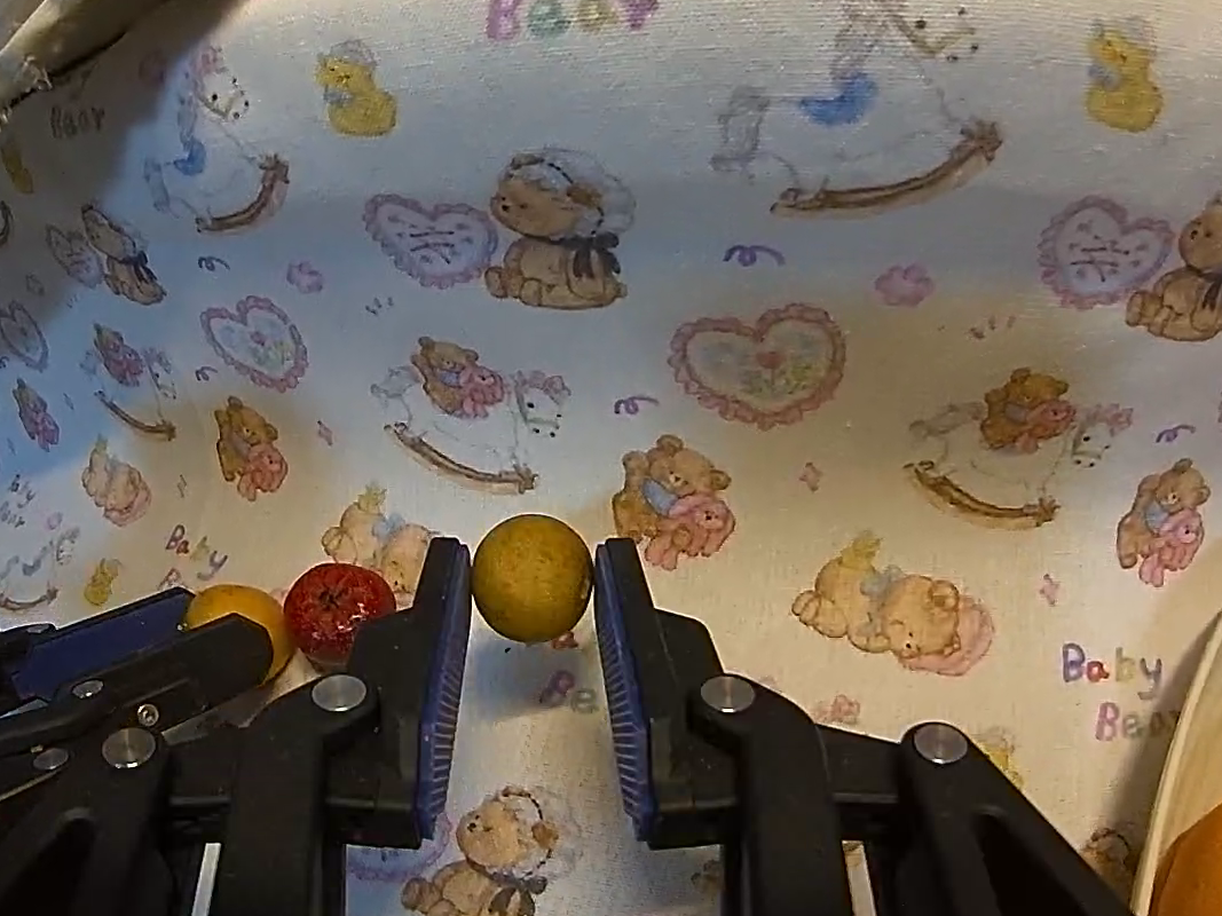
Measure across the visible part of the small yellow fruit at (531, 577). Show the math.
Physical size ≈ 2.3 cm
Edge pixels: (531, 514), (531, 642)
Size in the image = 642 - 514 = 128 px
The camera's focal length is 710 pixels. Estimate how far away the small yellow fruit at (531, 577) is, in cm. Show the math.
Depth = focal length * physical size / size in the image = 710 * 2.3 / 128 = 12.8 cm
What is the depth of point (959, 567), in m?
0.141
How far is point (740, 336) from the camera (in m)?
0.135
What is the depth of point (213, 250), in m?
0.162
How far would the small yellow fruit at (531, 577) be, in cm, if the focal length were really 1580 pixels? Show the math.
Depth = focal length * physical size / size in the image = 1580 * 2.3 / 128 = 28.4 cm
